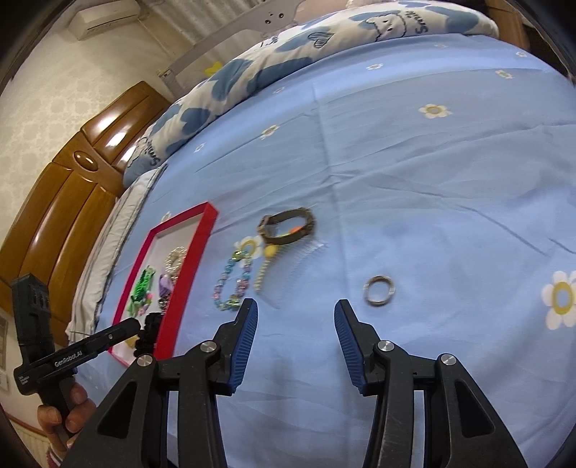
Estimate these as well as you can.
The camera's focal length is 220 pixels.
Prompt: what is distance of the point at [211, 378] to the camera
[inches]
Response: 2.5

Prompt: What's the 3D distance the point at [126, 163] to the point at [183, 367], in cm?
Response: 140.6

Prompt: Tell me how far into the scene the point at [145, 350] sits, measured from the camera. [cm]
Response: 22.8

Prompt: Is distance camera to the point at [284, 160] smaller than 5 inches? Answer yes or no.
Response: no

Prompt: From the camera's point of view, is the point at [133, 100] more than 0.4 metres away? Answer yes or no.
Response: yes

